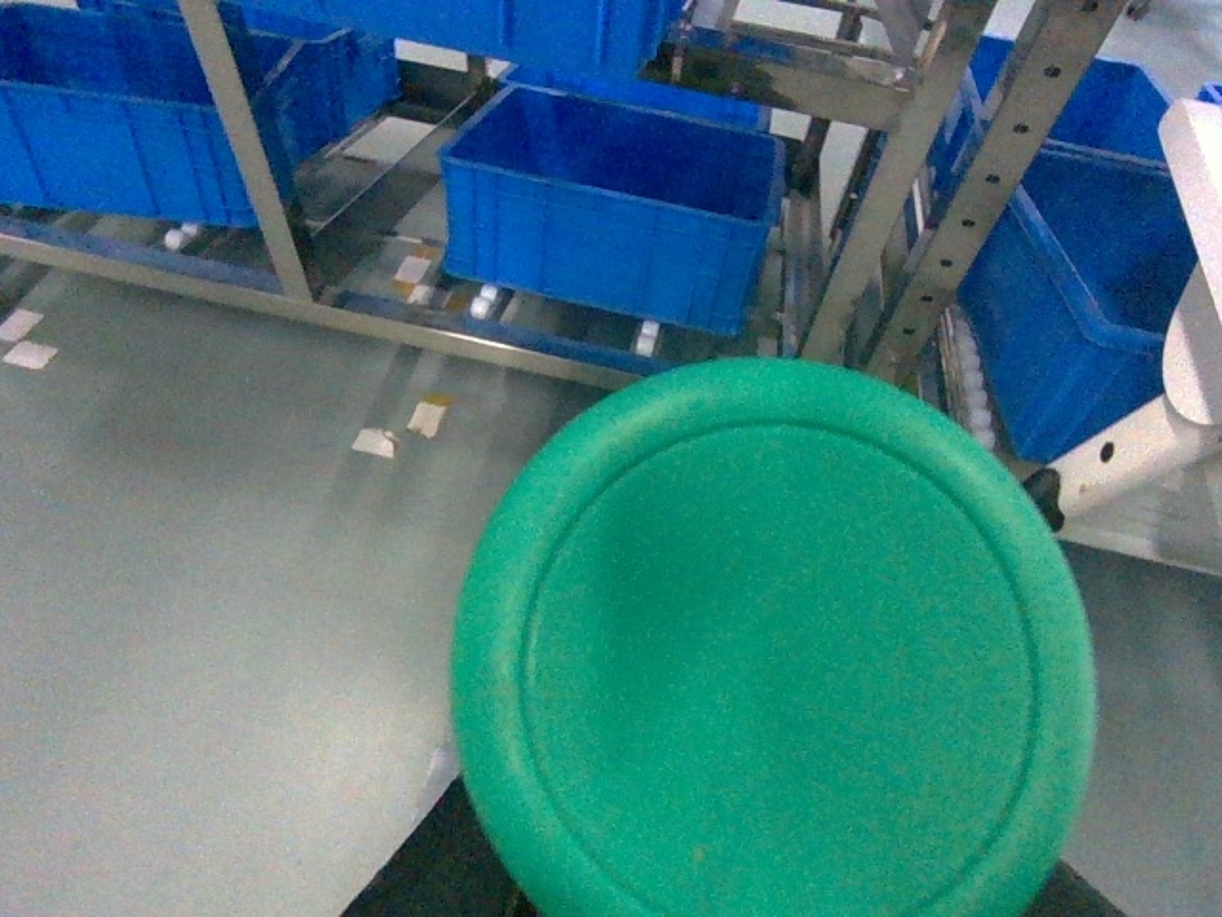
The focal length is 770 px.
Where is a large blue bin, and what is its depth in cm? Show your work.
Pixel: (634, 211)
Edges: (443, 170), (766, 240)
Size in the image = sqrt((766 - 443)**2 + (240 - 170)**2) = 330 px
Physical size ~ 41.0 cm
Distance = focal length * physical size / size in the image = 770 * 41.0 / 330 = 95.7 cm
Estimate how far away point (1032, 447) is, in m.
0.807
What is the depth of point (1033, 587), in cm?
6.6
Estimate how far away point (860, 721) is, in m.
0.070
